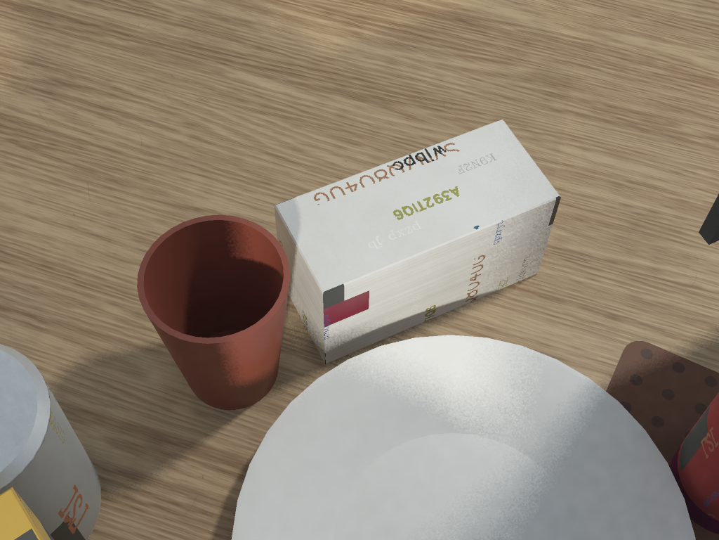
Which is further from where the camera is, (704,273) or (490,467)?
(704,273)

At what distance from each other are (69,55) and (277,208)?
0.248 meters

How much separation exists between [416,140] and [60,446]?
305 mm

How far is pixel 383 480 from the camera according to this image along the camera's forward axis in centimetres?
49.5

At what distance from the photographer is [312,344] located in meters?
0.542

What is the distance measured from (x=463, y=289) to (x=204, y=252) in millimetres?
145

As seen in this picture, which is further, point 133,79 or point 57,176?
point 133,79

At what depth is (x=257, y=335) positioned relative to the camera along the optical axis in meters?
0.447

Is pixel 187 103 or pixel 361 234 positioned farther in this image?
pixel 187 103

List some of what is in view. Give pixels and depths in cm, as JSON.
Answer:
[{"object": "box", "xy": [415, 238], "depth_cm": 49.1}]

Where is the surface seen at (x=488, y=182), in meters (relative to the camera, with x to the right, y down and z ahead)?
(0.067, -0.046, 0.511)

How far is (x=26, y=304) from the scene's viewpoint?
0.554m

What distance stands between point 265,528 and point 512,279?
0.199 meters

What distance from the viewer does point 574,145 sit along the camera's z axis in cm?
62.2

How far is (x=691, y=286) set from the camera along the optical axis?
1.857ft

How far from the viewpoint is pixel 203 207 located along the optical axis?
59.2cm

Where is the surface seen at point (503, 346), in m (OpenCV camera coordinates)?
(0.076, 0.040, 0.514)

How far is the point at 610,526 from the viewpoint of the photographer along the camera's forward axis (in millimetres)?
479
